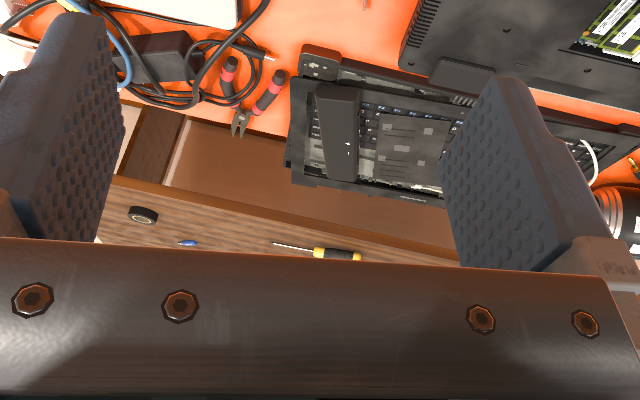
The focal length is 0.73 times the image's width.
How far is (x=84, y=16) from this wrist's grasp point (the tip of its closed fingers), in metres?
0.06

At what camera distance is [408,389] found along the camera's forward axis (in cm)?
6.1

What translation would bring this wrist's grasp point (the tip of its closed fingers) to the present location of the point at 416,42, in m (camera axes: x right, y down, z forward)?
(0.089, -0.110, 0.276)

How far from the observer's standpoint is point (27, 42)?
494 mm

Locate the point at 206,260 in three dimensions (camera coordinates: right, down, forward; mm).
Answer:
(-16, 9, 66)

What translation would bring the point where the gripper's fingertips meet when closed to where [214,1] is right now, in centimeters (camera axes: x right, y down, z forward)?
(-8.7, -14.7, 28.0)

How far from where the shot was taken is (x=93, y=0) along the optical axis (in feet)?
1.52

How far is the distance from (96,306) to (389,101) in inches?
18.49

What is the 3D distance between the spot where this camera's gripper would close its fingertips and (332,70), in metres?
0.36

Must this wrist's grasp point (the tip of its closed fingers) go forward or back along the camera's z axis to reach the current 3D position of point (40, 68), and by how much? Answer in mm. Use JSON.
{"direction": "back", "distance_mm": 38}

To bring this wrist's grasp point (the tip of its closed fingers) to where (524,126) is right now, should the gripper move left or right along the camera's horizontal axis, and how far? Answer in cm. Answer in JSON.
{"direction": "right", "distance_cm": 5.4}

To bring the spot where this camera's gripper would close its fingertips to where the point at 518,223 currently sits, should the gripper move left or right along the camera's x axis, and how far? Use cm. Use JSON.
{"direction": "right", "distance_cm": 5.0}

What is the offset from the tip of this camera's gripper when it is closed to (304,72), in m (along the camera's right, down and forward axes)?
(-0.011, -0.107, 0.359)

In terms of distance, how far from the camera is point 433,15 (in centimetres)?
37.3

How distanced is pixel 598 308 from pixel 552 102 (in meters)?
0.47

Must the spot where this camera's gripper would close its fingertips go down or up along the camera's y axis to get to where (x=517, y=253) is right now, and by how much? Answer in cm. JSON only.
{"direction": "down", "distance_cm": 3.8}

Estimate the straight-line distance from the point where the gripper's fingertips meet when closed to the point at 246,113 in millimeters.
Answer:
470

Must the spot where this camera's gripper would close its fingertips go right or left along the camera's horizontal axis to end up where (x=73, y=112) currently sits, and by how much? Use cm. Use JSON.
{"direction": "left", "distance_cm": 4.2}

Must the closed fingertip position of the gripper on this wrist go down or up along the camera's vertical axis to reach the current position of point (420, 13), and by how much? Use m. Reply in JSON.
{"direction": "up", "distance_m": 0.123}
